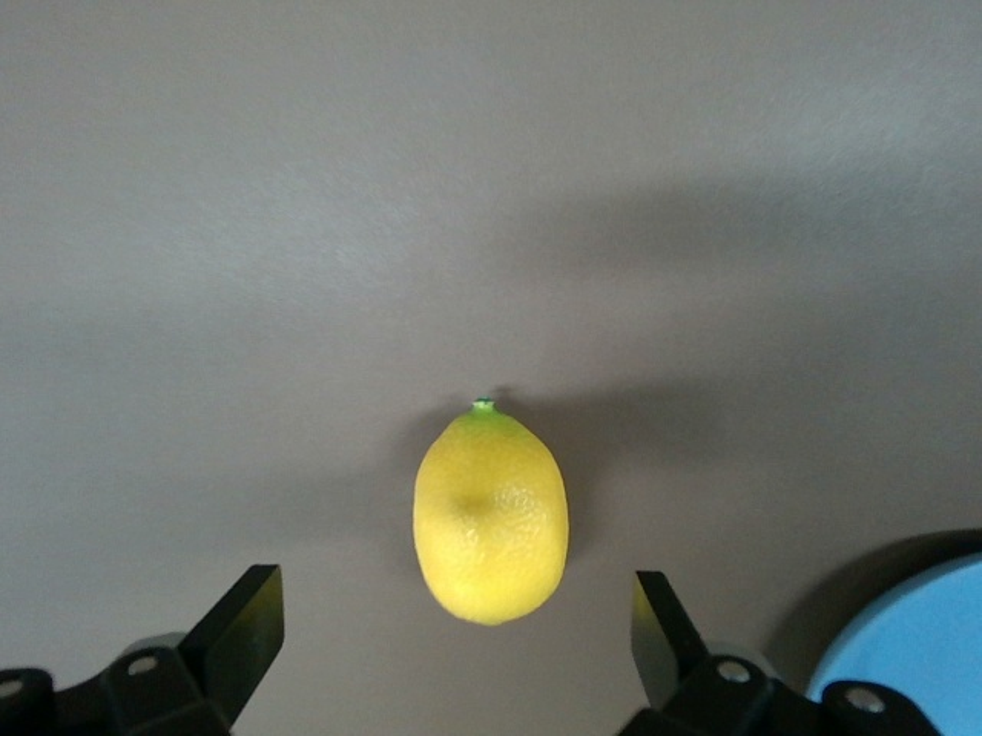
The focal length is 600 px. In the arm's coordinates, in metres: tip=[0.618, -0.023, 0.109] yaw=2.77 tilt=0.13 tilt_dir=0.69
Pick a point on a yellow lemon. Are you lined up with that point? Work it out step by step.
Yellow lemon: pixel (488, 509)
Spot straight below the gripper: (476, 517)
Gap right in the image: about 0.005 m
Gap up in the image: about 0.002 m
Image right, in the arm's axes = (cos(yaw), sin(yaw)) = (cos(2.77), sin(2.77)) = (-0.932, 0.363)
Image up, in the arm's axes = (-sin(yaw), cos(yaw)) = (-0.363, -0.932)
Move = gap right * image right + gap up * image up = 0.005 * (-0.932, 0.363) + 0.002 * (-0.363, -0.932) = (-0.005, 0.000) m
New position = tip + move = (0.618, -0.023) + (-0.005, 0.000) = (0.613, -0.023) m
Distance to move = sqrt((-0.005)^2 + 0.000^2) = 0.005 m
Lined up (within 0.02 m)? 0.005 < 0.02, so yes
